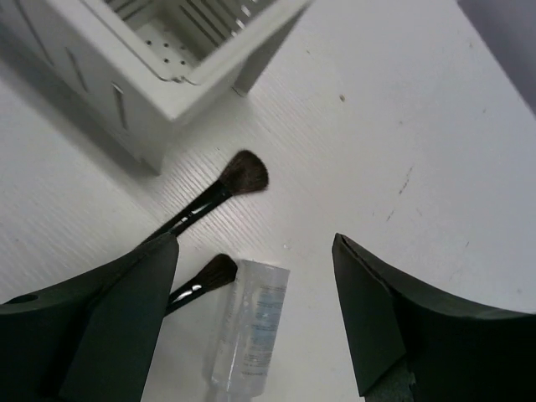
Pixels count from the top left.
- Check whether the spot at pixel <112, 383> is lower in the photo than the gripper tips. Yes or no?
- Yes
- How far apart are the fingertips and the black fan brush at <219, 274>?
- 12.2 centimeters
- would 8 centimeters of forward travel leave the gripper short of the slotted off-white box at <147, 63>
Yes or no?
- No
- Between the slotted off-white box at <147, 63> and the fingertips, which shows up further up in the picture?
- The slotted off-white box at <147, 63>
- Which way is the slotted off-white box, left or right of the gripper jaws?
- Left
